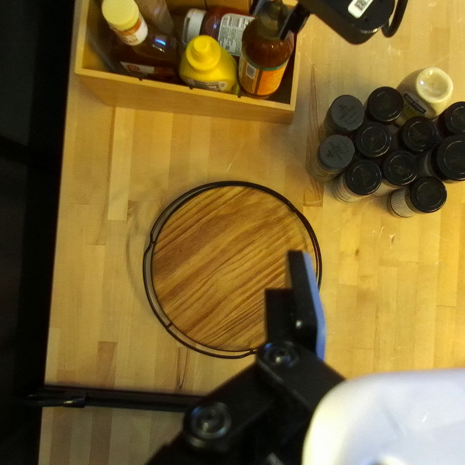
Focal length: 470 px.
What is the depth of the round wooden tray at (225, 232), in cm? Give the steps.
Actual size ≈ 24.5 cm
Edge pixels: (165, 327), (286, 199)
Apparent size = √((286 − 165)² + (327 − 199)²) = 176 px
Depth = focal length × actual size / apparent size = 470 × 24.5 / 176 = 65.4 cm
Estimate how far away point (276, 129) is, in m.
0.68
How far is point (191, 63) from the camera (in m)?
0.54
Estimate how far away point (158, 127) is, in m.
0.68
